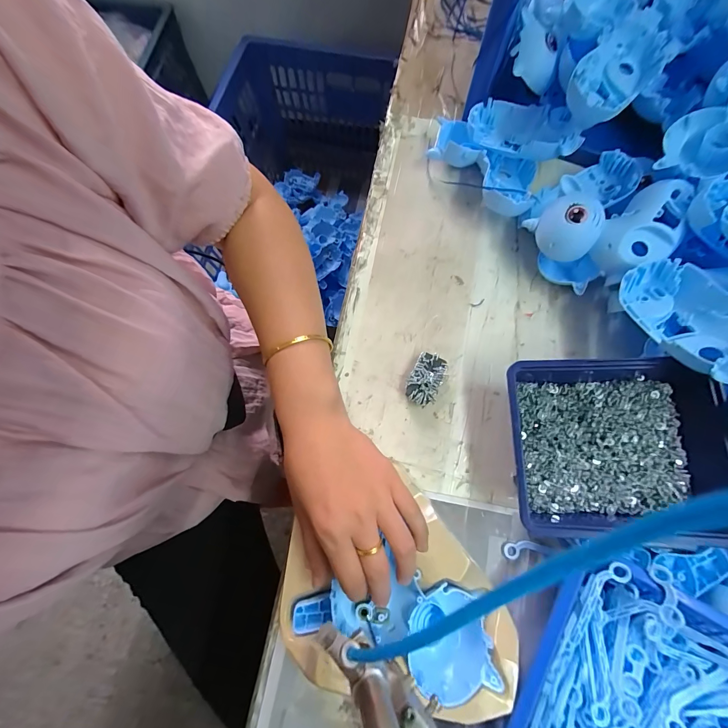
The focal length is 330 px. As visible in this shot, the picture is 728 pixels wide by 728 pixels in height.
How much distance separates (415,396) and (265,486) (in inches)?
8.92

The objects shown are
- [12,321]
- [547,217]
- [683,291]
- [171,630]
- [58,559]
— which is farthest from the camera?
[171,630]

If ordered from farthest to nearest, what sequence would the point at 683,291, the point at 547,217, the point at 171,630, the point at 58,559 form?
the point at 171,630
the point at 547,217
the point at 683,291
the point at 58,559

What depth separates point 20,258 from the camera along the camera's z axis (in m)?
0.15

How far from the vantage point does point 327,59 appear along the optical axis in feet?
3.12

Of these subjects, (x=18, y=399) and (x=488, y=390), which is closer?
(x=18, y=399)

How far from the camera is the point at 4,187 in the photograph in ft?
0.48

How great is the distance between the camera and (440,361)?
1.131 ft

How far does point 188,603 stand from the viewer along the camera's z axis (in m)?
0.43

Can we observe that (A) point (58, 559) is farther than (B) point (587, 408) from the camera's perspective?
No

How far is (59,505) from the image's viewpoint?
0.17 m

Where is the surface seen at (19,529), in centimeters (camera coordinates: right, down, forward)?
(-16.3, 7.8, 15.9)

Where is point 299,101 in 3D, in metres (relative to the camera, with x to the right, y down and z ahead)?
(-0.200, -0.818, 1.042)

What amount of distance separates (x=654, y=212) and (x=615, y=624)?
364 mm

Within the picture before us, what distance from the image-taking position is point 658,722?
0.23 meters

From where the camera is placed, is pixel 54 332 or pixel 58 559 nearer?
pixel 54 332

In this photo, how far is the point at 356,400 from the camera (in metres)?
0.35

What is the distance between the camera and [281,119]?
1.22 m

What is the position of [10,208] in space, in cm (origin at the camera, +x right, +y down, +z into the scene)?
(-15.7, -6.9, 14.9)

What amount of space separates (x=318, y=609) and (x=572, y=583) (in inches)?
8.04

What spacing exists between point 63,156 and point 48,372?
0.11 metres

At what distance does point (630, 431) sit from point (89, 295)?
1.339 feet

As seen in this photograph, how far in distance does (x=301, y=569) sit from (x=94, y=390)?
0.21 metres
